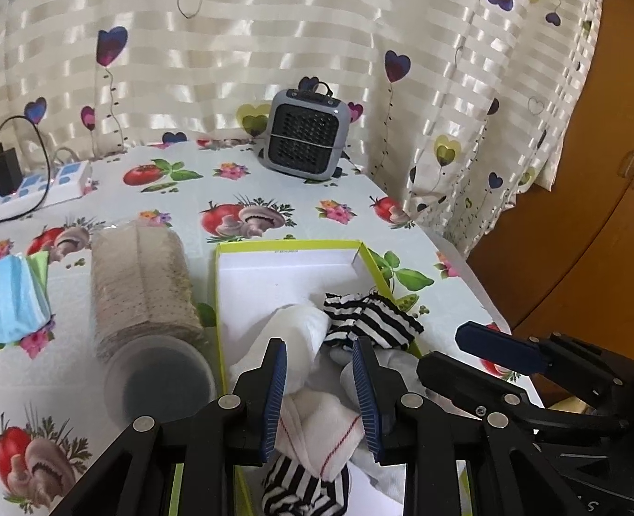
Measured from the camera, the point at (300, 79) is 452 millimeters away.
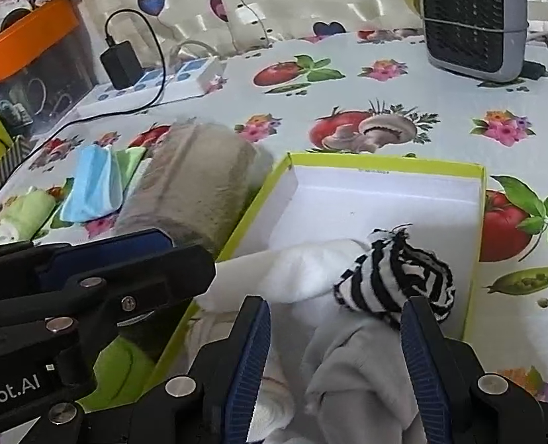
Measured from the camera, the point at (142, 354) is 222 millimeters away.
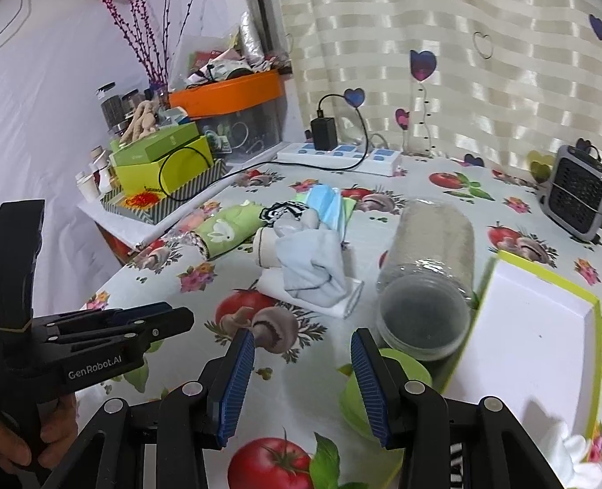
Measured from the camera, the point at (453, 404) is 67 millimeters away.
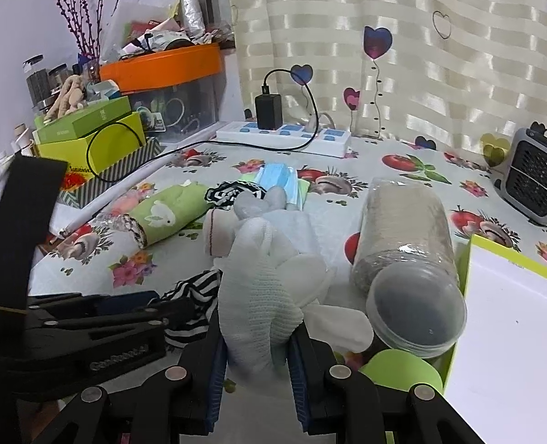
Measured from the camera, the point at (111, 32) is 467 millimeters away.
